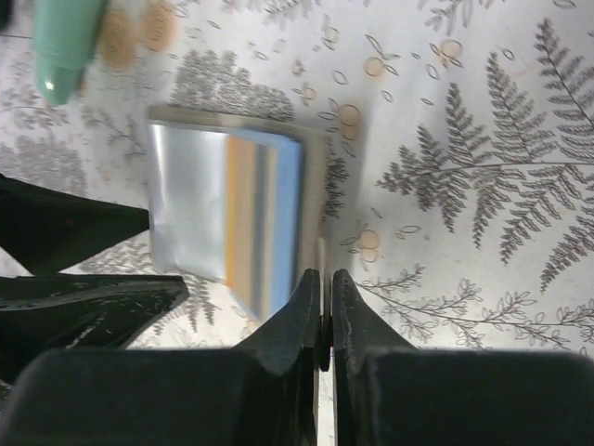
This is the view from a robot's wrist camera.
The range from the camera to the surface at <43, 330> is nineteen centimetres.
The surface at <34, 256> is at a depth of twenty-five centimetres.
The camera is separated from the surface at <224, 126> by twenty-three centimetres.
